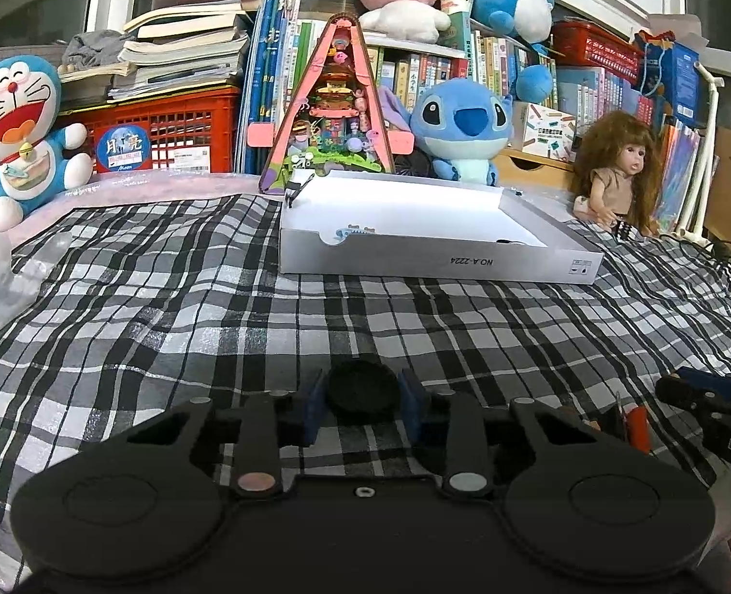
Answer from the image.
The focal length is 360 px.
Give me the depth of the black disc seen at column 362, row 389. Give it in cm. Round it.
16 centimetres

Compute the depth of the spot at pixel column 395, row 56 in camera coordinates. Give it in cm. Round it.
51 centimetres

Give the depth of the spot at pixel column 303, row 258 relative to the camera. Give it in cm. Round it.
26 centimetres

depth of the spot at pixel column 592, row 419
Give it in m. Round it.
0.17 metres

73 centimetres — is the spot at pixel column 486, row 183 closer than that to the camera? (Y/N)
Y

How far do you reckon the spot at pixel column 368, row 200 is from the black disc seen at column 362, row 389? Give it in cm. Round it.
31 centimetres

